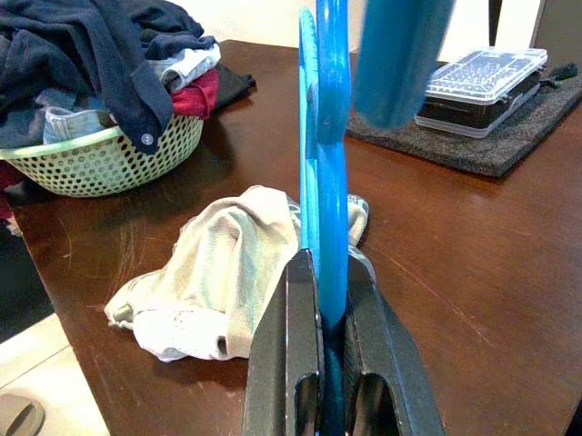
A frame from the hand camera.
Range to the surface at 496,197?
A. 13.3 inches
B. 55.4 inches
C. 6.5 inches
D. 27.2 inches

A

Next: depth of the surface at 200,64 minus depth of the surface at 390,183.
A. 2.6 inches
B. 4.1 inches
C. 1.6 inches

A

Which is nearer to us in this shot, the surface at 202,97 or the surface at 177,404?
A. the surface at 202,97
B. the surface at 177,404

B

